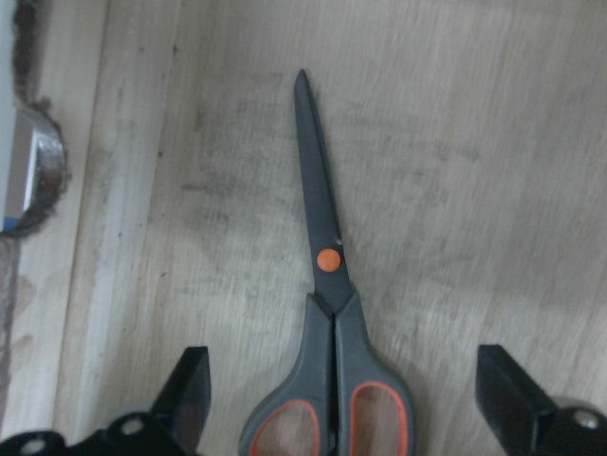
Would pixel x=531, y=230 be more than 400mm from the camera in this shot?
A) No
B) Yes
A

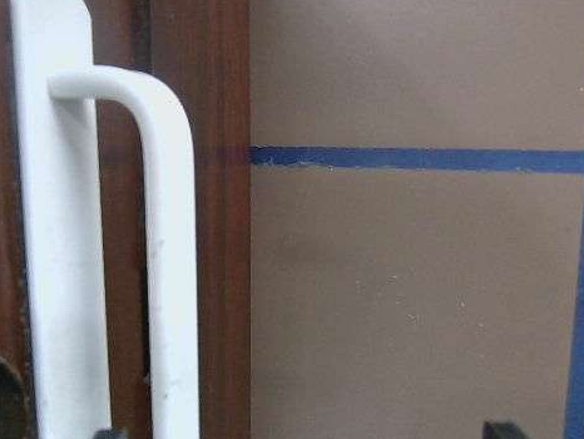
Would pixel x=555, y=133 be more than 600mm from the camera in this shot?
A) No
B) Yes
A

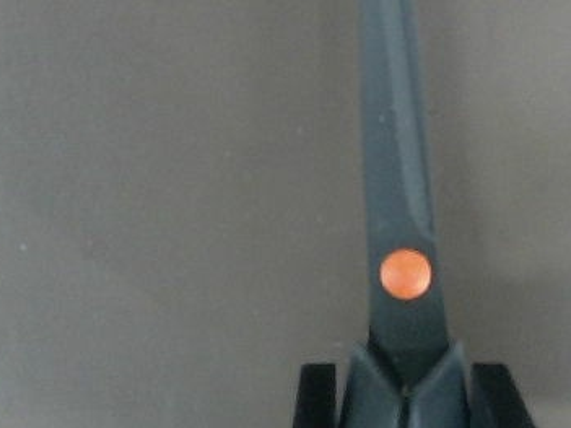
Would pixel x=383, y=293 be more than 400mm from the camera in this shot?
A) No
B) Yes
A

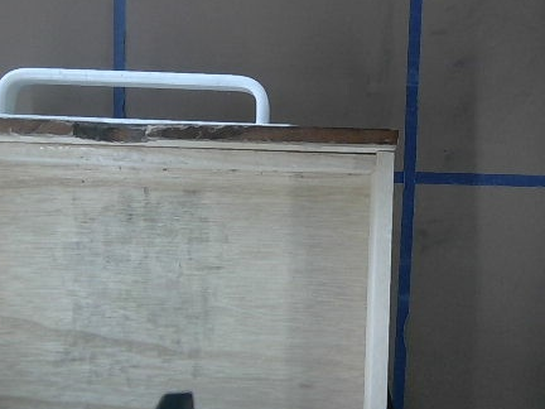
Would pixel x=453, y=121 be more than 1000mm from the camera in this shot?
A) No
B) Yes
A

